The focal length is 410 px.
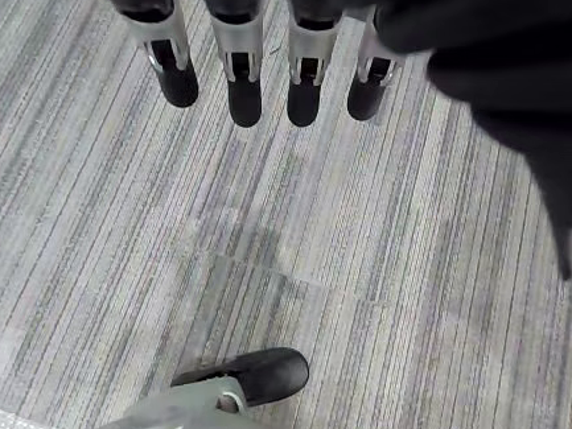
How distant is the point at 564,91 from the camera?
52mm

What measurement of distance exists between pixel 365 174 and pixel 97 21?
19.47 inches

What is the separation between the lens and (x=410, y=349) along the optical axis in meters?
0.614

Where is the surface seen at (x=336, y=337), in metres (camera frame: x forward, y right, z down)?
(0.604, 0.072, 0.181)

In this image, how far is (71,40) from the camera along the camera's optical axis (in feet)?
2.117

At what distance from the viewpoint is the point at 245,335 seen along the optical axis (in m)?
0.579

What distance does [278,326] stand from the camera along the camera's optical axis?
0.591 meters

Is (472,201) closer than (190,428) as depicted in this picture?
No

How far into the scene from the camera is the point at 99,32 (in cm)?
65.6

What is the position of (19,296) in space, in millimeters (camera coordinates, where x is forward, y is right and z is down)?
(544, -357, 110)

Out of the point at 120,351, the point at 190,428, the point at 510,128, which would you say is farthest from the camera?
the point at 120,351

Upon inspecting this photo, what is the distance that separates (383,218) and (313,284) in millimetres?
153

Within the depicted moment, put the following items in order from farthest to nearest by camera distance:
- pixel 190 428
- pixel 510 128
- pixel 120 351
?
pixel 120 351, pixel 190 428, pixel 510 128

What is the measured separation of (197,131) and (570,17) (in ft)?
2.049

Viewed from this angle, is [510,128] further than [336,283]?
No

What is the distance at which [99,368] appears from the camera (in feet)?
1.768

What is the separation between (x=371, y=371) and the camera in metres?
0.599

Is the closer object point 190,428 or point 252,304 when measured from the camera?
point 190,428

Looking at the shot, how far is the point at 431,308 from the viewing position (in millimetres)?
630

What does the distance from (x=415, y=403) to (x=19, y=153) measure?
2.216 ft

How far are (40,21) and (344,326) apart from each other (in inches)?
26.23

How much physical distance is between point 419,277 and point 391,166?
0.593 ft

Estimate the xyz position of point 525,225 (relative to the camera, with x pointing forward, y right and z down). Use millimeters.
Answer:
(677, 385, 18)
